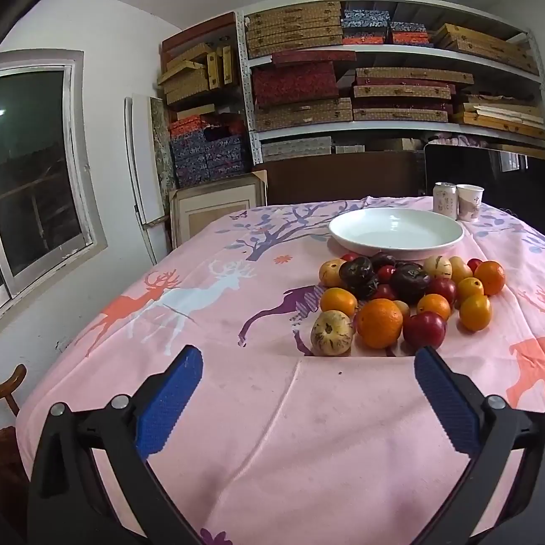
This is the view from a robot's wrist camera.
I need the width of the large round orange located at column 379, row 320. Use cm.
About 4.2 cm.
